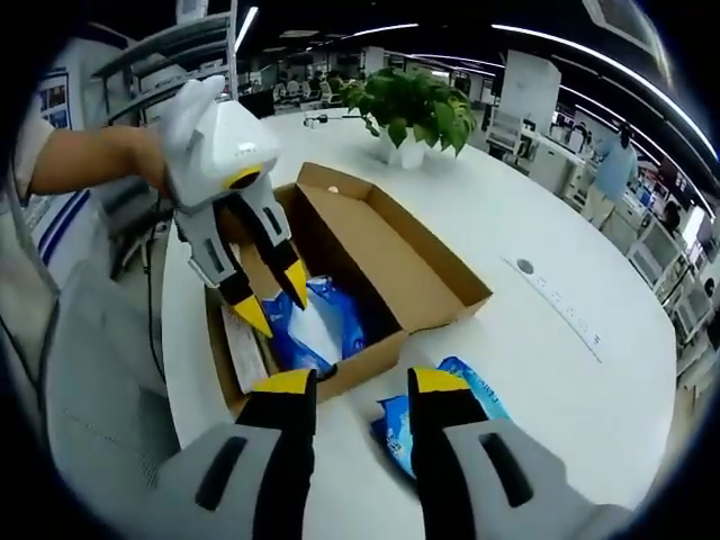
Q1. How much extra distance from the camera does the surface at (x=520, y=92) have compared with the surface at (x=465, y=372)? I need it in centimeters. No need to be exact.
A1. 290

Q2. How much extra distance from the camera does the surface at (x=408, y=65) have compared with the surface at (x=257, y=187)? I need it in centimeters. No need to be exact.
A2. 432

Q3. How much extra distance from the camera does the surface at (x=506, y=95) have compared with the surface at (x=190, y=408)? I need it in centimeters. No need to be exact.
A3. 319

